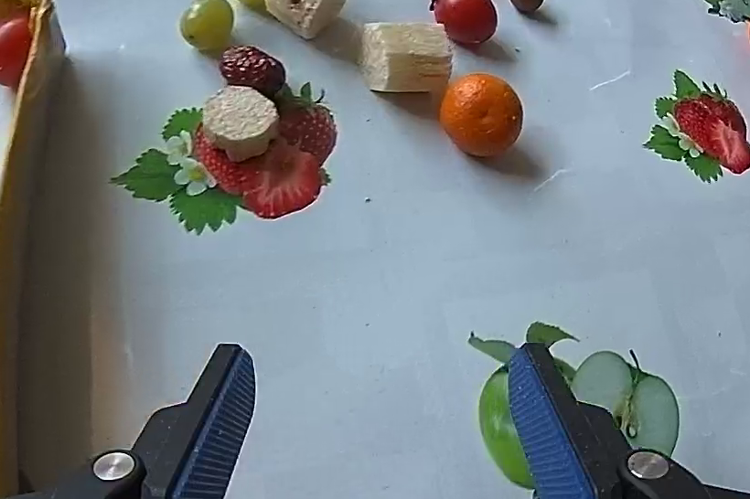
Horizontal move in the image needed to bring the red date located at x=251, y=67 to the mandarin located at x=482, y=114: right.
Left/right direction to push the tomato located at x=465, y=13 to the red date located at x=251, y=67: left.
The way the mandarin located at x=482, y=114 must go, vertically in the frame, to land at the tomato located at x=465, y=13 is up.
